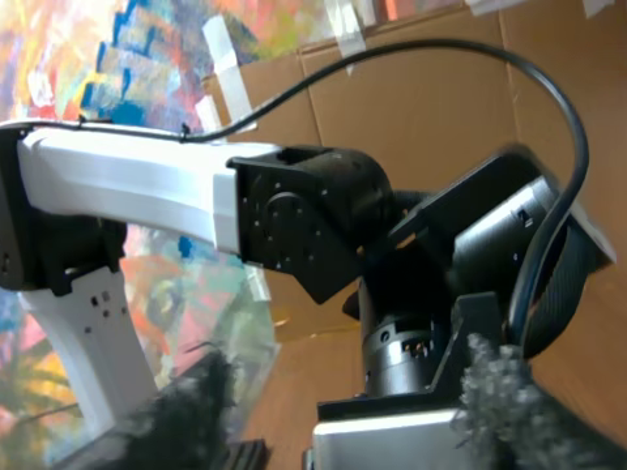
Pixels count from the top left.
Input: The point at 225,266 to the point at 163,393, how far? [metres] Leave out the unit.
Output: 0.928
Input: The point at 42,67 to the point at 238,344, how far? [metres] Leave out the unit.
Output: 0.753
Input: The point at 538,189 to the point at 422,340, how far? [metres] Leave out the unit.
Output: 0.081
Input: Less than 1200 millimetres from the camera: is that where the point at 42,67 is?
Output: yes
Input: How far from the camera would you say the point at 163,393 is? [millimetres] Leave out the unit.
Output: 79
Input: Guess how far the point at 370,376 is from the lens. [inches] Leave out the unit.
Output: 7.7
